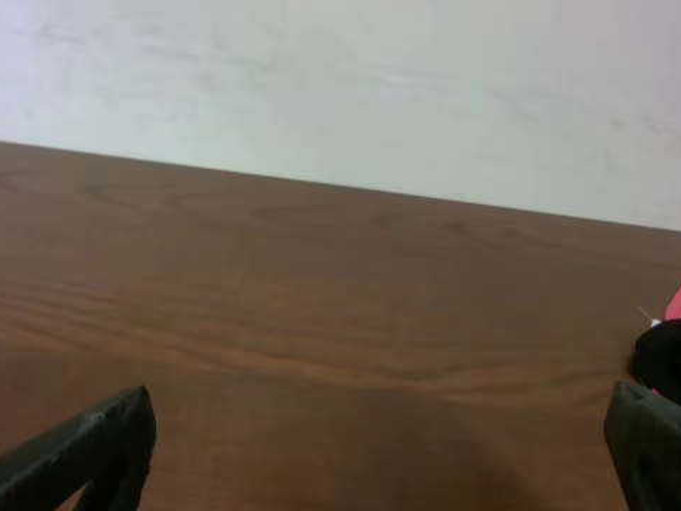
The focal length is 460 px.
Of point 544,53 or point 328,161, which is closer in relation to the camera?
point 544,53

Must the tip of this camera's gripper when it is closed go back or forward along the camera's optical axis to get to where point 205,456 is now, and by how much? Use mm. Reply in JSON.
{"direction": "forward", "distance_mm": 173}

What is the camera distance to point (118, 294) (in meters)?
0.386

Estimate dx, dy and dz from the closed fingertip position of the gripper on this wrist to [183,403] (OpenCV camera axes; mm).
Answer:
(-105, 59, 203)

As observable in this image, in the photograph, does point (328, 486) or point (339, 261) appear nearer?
point (328, 486)

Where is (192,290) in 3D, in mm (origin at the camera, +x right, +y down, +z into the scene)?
(-123, 29, 397)

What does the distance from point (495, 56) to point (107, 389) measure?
1.593 feet

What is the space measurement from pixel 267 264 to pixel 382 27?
0.950 ft

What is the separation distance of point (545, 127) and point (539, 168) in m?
0.052

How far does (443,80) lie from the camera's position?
0.518m

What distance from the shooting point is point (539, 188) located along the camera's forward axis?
0.570m

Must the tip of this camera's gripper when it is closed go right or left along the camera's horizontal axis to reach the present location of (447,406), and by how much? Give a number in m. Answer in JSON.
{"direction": "right", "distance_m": 0.066}

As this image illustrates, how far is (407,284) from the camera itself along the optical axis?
430 millimetres

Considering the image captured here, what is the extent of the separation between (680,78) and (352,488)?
0.547m

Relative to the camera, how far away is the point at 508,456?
0.279 metres

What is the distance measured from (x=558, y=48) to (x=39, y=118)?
0.641m

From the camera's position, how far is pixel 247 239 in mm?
474

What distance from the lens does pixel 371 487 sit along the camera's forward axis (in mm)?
257

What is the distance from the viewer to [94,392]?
0.300m

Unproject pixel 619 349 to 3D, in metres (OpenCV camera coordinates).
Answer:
(0.237, 0.080, 0.372)

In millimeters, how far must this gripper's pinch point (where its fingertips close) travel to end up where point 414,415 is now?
223

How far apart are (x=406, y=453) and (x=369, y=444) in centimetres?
2.3

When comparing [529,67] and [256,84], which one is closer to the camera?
[529,67]

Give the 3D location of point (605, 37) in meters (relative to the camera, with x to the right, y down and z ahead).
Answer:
(0.288, -0.237, 0.474)

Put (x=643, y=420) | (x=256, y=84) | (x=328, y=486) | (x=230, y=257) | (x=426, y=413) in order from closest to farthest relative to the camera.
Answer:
(x=643, y=420) → (x=328, y=486) → (x=426, y=413) → (x=230, y=257) → (x=256, y=84)

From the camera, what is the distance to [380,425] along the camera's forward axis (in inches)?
11.54

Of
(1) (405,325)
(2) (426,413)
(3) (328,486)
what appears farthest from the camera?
(1) (405,325)
